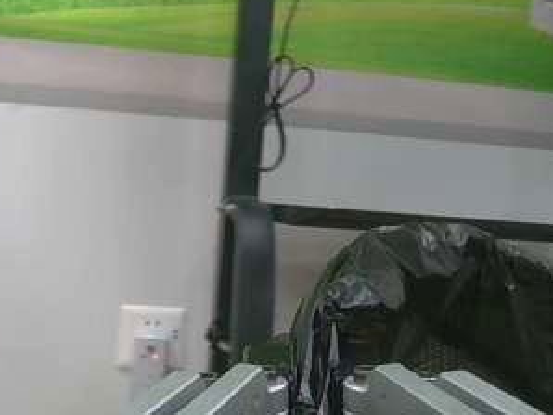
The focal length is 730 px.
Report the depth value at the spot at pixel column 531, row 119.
106.8 cm
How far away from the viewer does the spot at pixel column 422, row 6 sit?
103.2 cm
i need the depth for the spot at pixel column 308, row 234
100.9 cm
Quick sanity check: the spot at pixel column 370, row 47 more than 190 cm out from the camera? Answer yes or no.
no
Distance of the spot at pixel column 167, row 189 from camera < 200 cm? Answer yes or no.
yes
